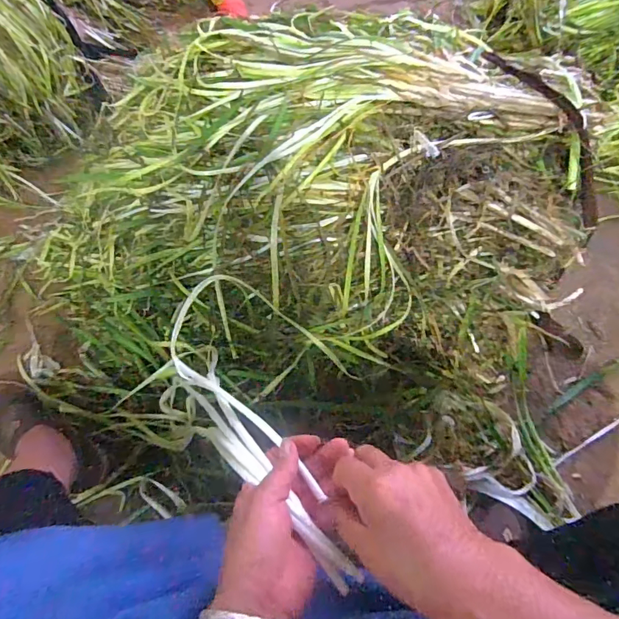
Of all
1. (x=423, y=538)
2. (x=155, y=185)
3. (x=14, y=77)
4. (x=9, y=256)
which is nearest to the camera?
(x=423, y=538)

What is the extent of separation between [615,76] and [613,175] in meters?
0.25

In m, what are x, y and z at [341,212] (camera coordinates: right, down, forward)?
(0.039, -0.128, 0.546)

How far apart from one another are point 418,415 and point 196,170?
0.46m

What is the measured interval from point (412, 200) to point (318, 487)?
13.04 inches

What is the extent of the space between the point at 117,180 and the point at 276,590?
553 mm

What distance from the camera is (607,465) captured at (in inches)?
27.87

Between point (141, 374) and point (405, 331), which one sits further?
point (141, 374)

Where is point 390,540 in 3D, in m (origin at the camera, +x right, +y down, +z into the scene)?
(0.052, 0.150, 0.321)

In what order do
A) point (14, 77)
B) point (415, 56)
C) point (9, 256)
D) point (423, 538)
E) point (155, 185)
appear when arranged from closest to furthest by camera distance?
1. point (423, 538)
2. point (415, 56)
3. point (155, 185)
4. point (14, 77)
5. point (9, 256)

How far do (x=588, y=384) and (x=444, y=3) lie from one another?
3.329 feet

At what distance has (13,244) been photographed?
34.18 inches

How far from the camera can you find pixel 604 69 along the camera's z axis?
3.076 feet

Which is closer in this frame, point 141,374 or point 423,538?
point 423,538

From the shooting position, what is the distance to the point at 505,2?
3.201 feet

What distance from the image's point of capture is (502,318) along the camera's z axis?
0.60 metres

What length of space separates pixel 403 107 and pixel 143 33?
952 millimetres

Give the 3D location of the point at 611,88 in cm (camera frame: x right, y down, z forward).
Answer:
(65.7, -49.0, 92.3)

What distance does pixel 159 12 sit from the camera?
1.09m

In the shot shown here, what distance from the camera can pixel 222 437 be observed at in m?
0.44

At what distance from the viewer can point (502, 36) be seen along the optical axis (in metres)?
0.99

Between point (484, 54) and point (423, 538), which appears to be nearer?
point (423, 538)

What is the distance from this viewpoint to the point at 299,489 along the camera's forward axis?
0.41 m
